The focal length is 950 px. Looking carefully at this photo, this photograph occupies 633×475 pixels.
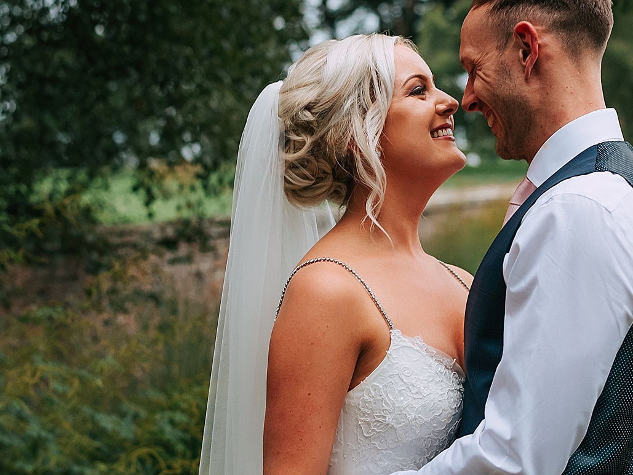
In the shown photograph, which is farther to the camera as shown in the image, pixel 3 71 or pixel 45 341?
pixel 3 71

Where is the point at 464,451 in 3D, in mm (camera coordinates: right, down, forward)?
(253, 365, 1604)

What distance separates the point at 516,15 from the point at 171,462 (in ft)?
9.90

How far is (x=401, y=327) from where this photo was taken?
6.46ft

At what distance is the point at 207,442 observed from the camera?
96.3 inches

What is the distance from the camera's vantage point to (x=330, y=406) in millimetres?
1854

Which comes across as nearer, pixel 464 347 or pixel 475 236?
pixel 464 347

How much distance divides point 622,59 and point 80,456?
2420 centimetres

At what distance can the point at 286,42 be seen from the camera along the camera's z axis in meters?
6.26

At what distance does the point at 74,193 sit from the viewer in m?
5.50

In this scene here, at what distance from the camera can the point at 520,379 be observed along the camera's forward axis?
155 cm

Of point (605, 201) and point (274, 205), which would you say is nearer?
point (605, 201)

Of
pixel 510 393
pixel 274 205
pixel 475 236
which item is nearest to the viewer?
pixel 510 393

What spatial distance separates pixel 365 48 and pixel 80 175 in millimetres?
4315

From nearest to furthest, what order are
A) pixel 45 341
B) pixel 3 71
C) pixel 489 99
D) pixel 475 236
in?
1. pixel 489 99
2. pixel 45 341
3. pixel 3 71
4. pixel 475 236

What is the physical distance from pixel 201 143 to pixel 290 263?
3490mm

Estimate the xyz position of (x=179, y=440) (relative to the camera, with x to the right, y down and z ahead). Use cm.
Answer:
(-64, 96, 456)

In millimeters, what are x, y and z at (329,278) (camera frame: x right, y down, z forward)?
(27, 82, 1904)

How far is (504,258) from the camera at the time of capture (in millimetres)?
1692

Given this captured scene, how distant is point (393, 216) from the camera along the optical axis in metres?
2.13

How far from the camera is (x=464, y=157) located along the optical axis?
2.05m

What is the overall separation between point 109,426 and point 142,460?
76 centimetres

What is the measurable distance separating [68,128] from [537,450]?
4.64 meters
